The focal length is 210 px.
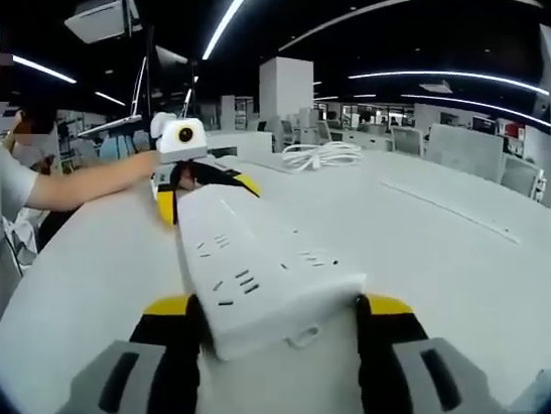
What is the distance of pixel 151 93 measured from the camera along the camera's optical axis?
0.746 m

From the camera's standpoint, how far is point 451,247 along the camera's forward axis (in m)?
0.167

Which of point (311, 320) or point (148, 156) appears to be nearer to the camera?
point (311, 320)

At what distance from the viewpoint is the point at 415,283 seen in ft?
0.430

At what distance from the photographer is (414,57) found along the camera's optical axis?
2.858m

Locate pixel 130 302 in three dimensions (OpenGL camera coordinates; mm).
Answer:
(-106, -70, -117)

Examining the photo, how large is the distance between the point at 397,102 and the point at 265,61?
342.2cm

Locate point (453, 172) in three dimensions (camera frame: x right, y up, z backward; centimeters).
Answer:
(61.6, 11.8, -53.6)

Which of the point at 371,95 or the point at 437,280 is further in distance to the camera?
the point at 371,95

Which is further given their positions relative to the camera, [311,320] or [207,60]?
[207,60]

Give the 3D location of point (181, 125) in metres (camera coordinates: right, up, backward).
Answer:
(-0.140, 0.121, -0.278)

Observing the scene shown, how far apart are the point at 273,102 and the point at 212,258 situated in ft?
16.764

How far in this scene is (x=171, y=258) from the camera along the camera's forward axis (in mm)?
172

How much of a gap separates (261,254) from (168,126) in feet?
0.836

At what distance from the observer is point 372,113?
177.24 inches

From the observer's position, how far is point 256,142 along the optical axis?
2338 millimetres

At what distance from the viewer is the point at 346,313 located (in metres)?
0.116

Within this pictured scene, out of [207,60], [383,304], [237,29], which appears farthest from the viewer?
[207,60]

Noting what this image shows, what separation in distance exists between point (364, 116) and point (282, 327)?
217.64 inches

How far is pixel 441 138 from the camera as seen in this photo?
832 millimetres

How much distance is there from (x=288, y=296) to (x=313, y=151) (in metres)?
0.448

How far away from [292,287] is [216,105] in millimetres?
5952

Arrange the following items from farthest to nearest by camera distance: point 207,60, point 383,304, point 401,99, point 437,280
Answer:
1. point 207,60
2. point 401,99
3. point 437,280
4. point 383,304
